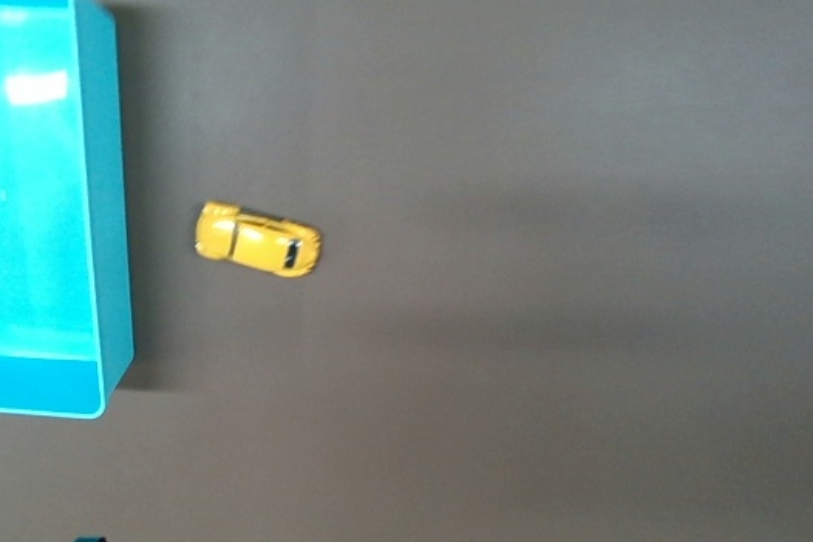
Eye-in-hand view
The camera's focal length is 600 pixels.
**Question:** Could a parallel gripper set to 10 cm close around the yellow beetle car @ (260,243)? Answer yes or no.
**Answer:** Yes

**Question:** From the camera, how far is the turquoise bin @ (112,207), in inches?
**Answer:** 19.4 in or so.

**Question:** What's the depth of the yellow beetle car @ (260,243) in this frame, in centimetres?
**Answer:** 50.0 cm.

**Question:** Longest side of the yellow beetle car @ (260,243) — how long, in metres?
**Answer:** That's around 0.107 m.

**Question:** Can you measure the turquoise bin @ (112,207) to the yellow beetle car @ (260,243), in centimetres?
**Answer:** That's roughly 12.5 cm.

